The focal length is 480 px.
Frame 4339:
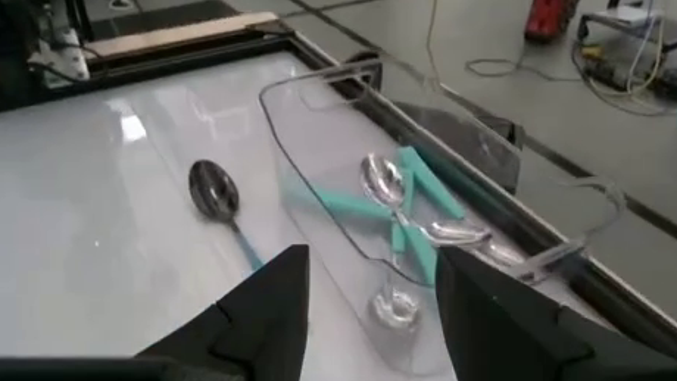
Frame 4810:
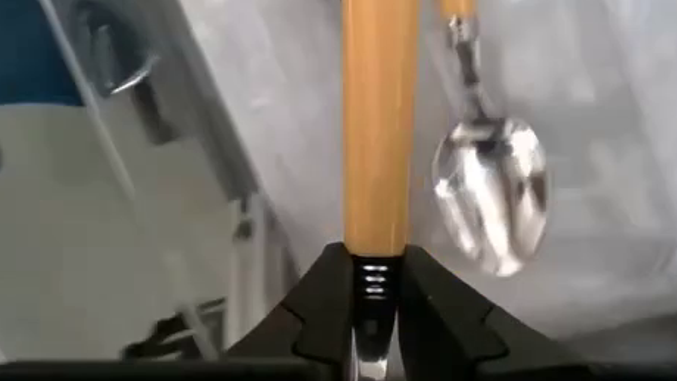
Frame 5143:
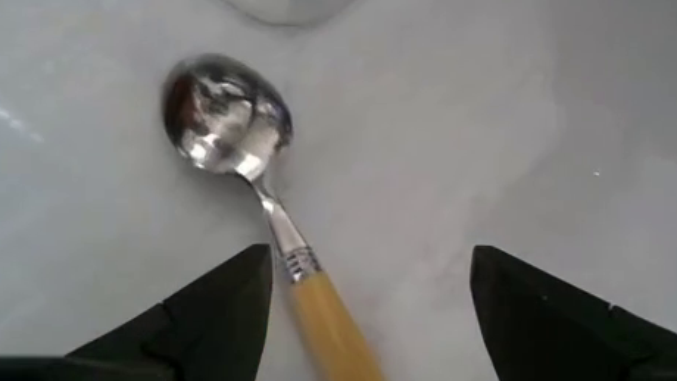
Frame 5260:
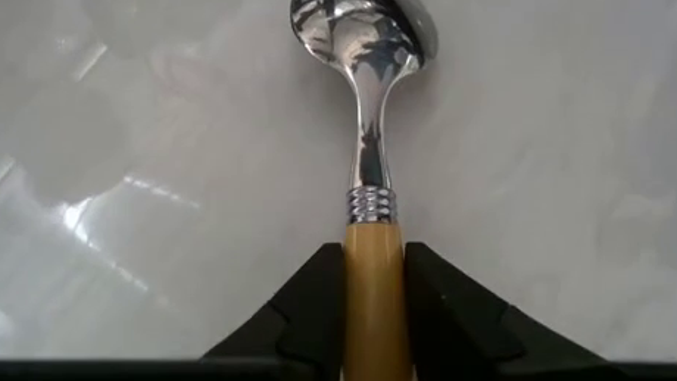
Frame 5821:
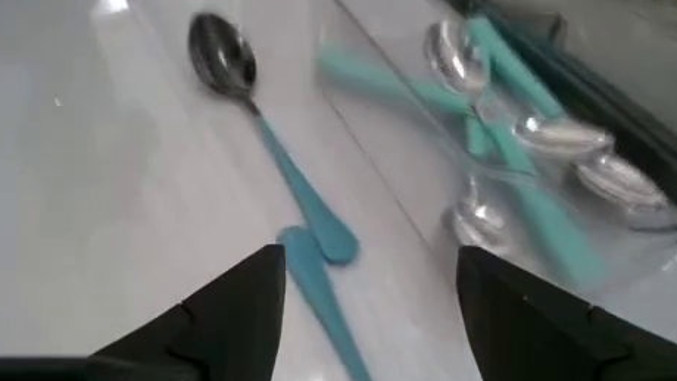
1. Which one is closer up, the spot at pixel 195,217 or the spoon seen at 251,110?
The spot at pixel 195,217
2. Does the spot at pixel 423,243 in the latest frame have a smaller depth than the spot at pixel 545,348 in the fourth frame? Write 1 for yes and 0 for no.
0
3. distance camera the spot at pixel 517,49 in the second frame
7.4 inches
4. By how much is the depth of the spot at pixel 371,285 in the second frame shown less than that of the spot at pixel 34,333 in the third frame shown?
1.6 inches
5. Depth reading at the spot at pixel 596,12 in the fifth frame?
83.0 inches
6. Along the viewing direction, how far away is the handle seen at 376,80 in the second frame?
3.6 inches
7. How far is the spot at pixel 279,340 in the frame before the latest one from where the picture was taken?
2.5 inches
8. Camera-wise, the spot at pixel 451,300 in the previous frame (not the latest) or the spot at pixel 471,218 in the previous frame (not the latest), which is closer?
The spot at pixel 451,300 in the previous frame (not the latest)
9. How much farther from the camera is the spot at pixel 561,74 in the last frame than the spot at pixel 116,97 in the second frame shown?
4.2 inches
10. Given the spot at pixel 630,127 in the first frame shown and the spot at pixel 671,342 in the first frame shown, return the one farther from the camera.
The spot at pixel 630,127 in the first frame shown
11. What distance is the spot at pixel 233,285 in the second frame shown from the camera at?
8.8 inches
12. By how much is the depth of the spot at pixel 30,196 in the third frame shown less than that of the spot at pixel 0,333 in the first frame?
7.2 inches
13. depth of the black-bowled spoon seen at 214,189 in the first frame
17.3 inches
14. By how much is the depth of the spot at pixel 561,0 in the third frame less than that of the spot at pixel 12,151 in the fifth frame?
1.4 inches
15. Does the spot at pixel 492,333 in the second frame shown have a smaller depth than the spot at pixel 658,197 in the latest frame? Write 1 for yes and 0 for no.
1
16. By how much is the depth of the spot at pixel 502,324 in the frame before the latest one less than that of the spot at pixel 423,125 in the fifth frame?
10.0 inches
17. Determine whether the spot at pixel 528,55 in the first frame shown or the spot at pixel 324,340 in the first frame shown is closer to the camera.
The spot at pixel 324,340 in the first frame shown
